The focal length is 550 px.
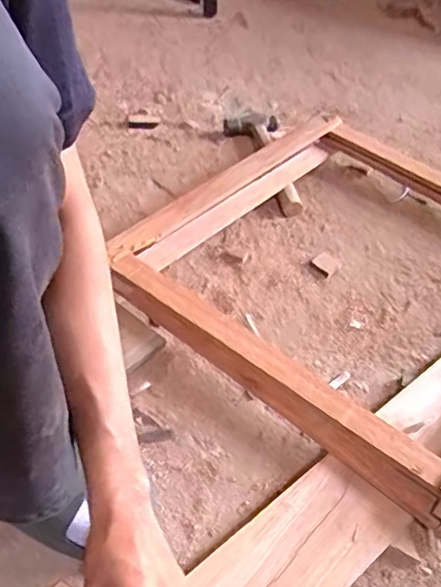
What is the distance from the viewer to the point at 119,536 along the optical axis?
0.422m

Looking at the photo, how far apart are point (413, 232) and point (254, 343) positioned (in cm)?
38.2

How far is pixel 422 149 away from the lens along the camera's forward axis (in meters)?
1.044

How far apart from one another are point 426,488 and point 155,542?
0.896 ft

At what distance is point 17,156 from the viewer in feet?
0.743

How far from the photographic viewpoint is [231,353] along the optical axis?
630mm

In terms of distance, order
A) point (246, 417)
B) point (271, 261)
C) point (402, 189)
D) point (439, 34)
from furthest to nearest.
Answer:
point (439, 34)
point (402, 189)
point (271, 261)
point (246, 417)

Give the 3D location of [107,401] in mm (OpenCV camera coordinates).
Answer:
(-91, 90, 452)

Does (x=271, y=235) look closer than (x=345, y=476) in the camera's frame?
No

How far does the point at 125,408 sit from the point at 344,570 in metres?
0.254

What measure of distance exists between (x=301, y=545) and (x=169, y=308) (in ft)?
1.033

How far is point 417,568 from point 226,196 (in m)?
0.577

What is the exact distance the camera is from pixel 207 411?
2.062 ft

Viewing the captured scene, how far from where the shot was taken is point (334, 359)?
0.691m

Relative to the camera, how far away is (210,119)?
1.101 metres

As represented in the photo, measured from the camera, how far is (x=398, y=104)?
1143mm

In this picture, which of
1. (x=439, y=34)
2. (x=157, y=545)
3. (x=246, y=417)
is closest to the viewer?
(x=157, y=545)

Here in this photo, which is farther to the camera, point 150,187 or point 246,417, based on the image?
point 150,187

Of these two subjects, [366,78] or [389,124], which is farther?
[366,78]

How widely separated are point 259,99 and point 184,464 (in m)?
0.820

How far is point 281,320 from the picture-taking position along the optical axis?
73.5 cm

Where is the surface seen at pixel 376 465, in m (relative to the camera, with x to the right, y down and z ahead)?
(0.162, 0.177, 0.540)

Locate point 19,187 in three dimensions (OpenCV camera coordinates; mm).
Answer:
(-77, -39, 234)
